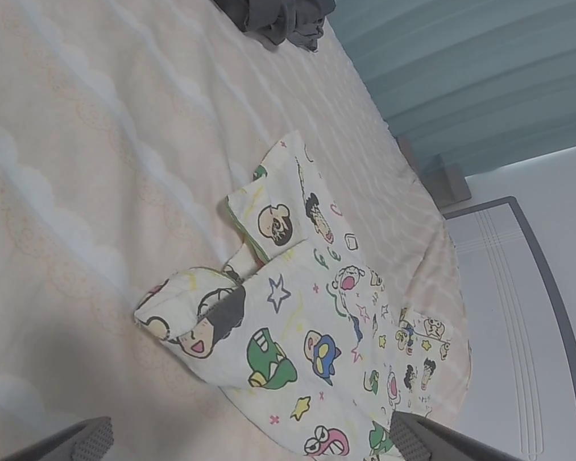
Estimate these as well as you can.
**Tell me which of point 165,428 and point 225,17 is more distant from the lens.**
point 225,17

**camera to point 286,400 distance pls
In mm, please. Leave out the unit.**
188

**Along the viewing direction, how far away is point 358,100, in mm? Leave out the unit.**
893

